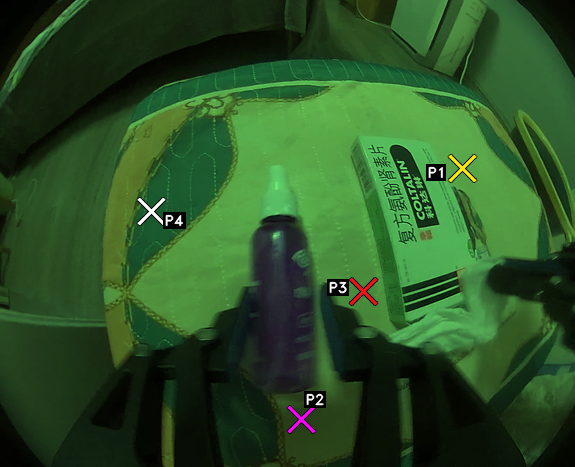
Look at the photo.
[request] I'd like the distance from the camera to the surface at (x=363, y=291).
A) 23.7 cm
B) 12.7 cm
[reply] B
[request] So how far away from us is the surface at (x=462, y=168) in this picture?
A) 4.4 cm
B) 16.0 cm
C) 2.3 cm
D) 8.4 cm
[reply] B
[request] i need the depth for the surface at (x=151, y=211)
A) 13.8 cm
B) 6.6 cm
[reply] A
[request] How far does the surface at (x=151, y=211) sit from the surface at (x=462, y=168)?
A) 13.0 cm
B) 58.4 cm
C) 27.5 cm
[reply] C
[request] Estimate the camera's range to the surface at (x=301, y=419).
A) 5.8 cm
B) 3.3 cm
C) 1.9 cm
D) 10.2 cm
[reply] D
